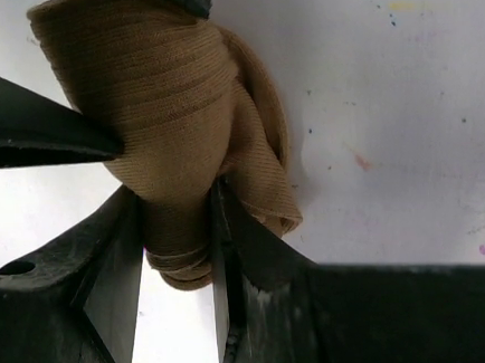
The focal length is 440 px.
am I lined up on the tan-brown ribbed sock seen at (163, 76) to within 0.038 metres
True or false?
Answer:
False.
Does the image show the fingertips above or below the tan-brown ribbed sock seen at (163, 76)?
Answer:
Below.
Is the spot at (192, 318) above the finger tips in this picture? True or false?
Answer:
False.
